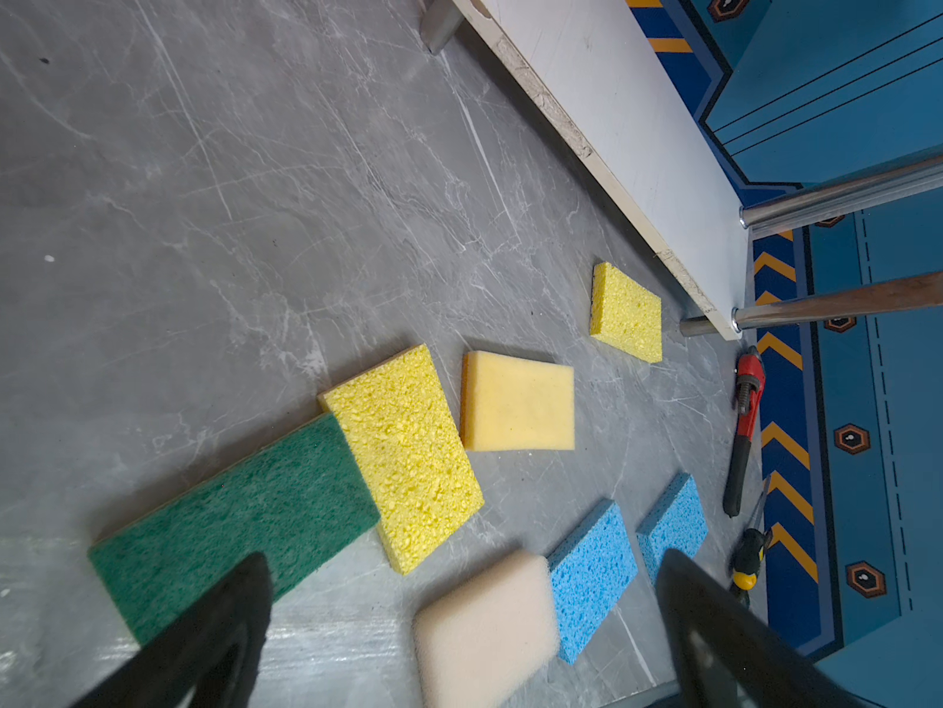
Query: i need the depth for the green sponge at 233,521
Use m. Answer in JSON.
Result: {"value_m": 0.194}
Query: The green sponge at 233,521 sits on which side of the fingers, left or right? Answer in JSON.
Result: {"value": "left"}
